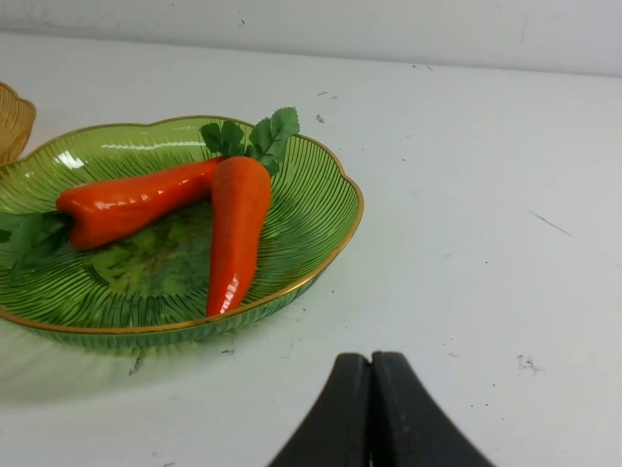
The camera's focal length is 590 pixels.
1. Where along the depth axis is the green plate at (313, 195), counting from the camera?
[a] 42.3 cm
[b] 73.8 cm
a
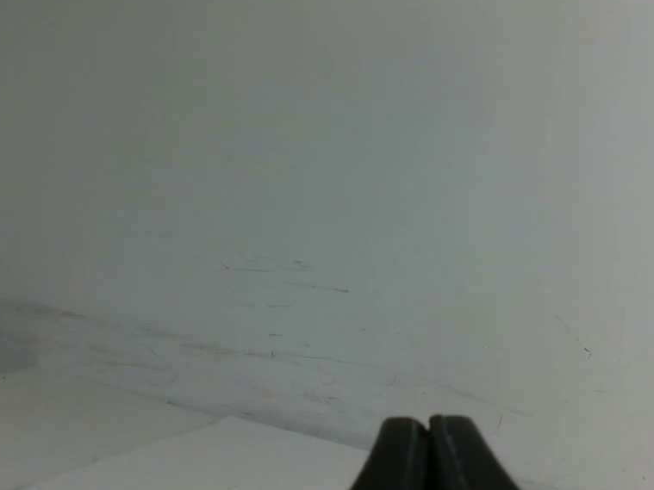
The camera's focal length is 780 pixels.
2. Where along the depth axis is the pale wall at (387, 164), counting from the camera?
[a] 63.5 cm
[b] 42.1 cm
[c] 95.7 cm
c
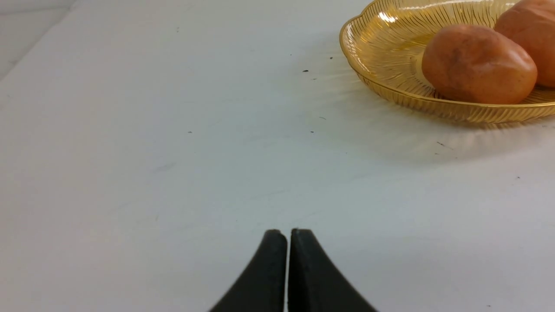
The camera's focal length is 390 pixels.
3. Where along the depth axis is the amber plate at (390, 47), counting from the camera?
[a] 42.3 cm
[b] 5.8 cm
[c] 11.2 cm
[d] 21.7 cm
a
